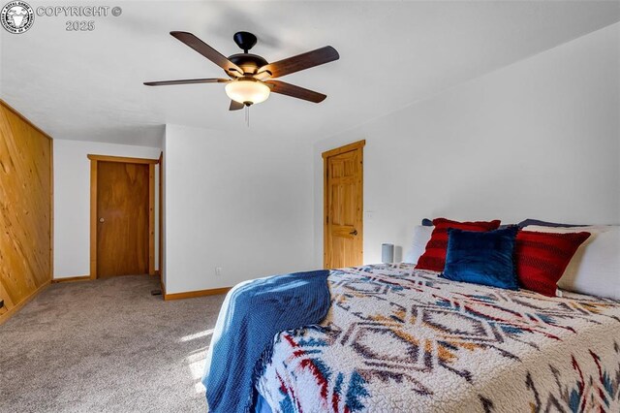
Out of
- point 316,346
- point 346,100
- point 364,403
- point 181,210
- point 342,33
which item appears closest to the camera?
point 364,403

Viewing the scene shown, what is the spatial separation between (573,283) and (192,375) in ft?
8.16

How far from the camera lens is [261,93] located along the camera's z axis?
6.25 feet

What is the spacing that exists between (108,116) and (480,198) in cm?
415

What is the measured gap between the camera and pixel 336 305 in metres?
1.42

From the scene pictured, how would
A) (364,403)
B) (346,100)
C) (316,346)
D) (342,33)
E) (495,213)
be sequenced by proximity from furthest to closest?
(346,100)
(495,213)
(342,33)
(316,346)
(364,403)

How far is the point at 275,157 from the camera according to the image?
462 centimetres

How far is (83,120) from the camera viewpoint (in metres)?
3.66

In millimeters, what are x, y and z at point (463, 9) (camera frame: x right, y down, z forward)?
(878, -1128, 1659)

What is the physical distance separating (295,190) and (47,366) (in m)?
3.48

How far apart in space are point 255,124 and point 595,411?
3.82m

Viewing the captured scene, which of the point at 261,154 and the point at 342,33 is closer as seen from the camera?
the point at 342,33

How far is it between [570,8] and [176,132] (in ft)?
12.9

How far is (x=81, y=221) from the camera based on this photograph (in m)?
4.79

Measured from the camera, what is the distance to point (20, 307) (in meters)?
3.37

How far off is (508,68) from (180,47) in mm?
2489

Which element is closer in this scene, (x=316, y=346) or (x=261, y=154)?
(x=316, y=346)

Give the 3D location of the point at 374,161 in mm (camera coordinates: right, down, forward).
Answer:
(810, -566, 3646)

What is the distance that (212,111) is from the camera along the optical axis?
132 inches

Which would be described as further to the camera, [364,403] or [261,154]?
[261,154]

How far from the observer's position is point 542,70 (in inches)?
83.8

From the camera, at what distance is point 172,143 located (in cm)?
384

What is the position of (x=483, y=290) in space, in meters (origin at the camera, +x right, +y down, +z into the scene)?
(1.01, 0.48, 1.68)
